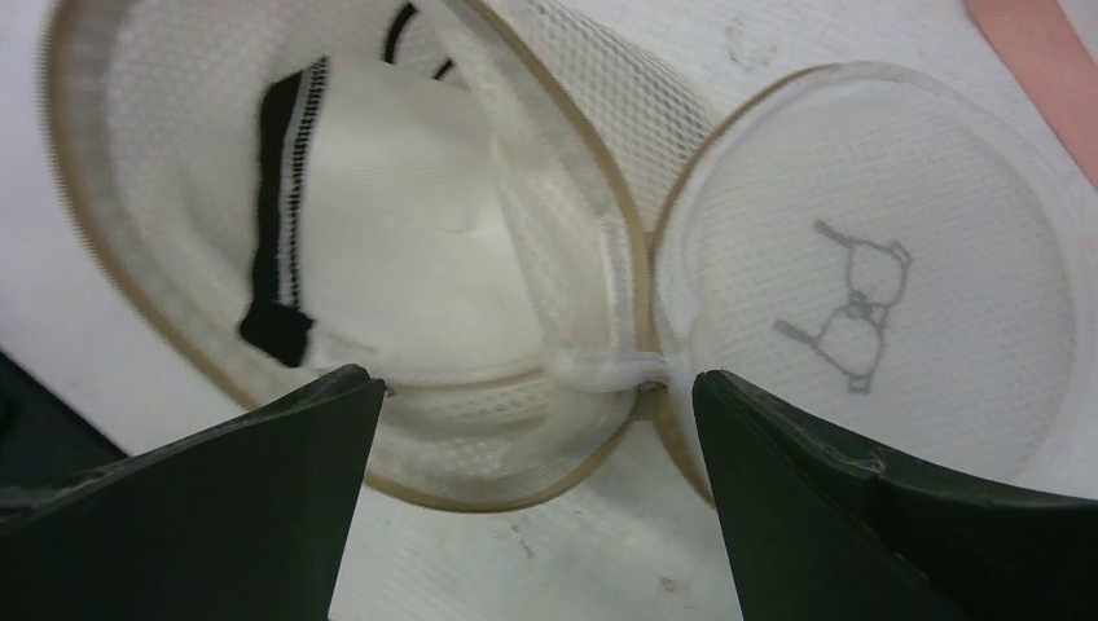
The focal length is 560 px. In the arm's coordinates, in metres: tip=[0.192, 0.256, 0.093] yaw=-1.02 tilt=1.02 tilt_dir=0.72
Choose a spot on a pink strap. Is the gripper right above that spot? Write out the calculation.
Pink strap: at (1027, 29)
Spot straight below the gripper: (542, 378)
Error right in the picture ≈ 0.162 m
Error up in the picture ≈ 0.127 m
Picture right, in the arm's axes = (cos(yaw), sin(yaw)) = (cos(-1.02), sin(-1.02)) = (0.523, -0.852)
Picture up, in the arm's axes = (-sin(yaw), cos(yaw)) = (0.852, 0.523)
Move = error right * picture right + error up * picture up = 0.162 * (0.523, -0.852) + 0.127 * (0.852, 0.523) = (0.193, -0.072) m
Goal = tip + move = (0.192, 0.256) + (0.193, -0.072) = (0.385, 0.184) m
Distance to move = sqrt(0.193^2 + (-0.072)^2) = 0.206 m
Lined up (within 0.02 m)? 0.206 >= 0.02, so no
